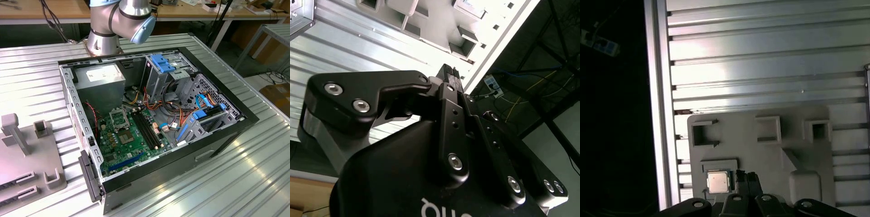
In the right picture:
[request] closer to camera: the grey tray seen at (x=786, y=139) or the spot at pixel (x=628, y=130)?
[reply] The grey tray seen at (x=786, y=139)
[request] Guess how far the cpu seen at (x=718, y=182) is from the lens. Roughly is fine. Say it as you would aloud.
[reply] Thirty-six centimetres
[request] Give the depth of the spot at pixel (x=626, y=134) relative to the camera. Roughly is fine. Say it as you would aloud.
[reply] One hundred twenty-nine centimetres
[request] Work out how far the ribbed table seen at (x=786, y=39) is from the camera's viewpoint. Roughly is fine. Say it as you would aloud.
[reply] Thirty-six centimetres
